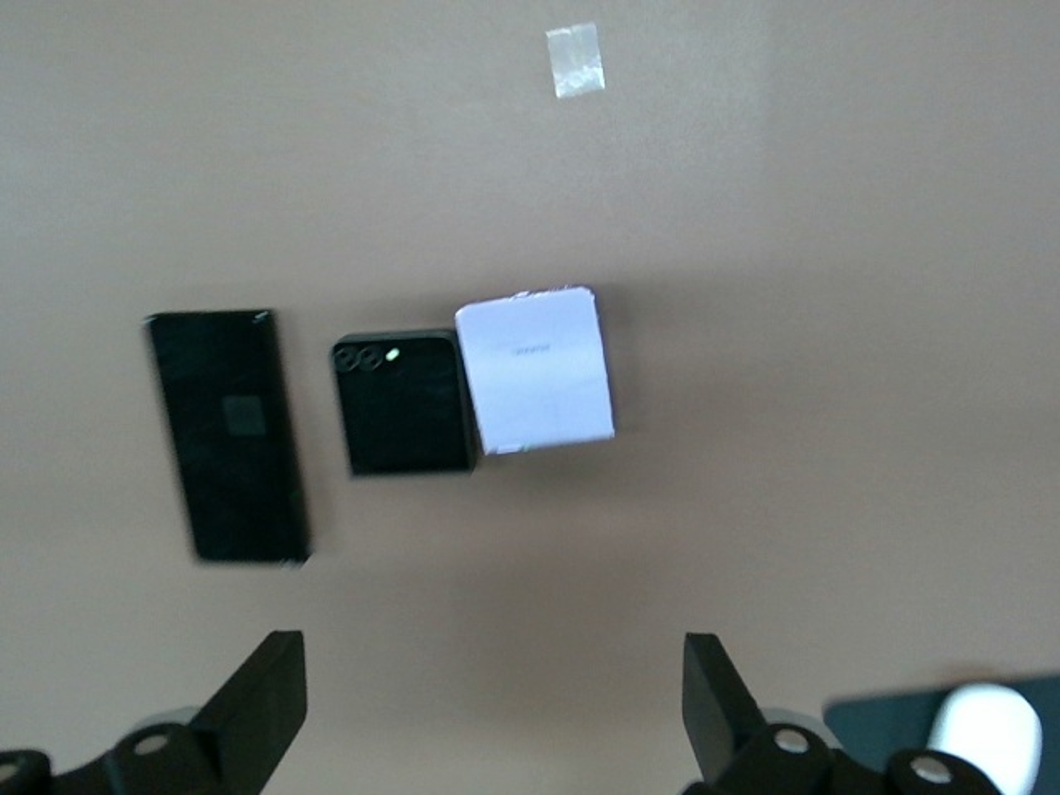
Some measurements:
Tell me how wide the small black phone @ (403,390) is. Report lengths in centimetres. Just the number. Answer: 7.1
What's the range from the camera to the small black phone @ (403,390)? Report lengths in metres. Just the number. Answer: 0.355
